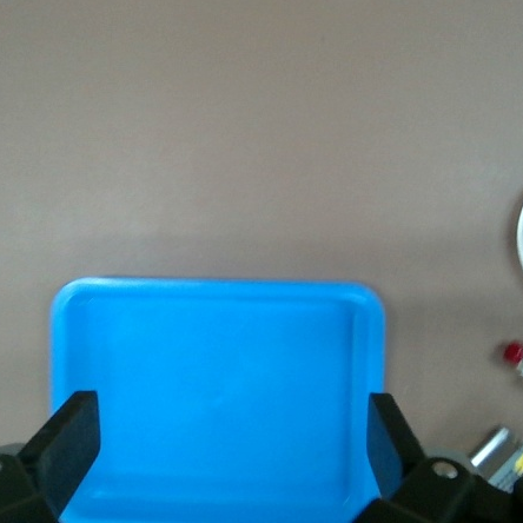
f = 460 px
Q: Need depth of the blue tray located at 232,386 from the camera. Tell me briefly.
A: 481mm or so.
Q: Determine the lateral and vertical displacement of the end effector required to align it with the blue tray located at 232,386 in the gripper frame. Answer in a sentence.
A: Move 21mm to the left and 115mm down.
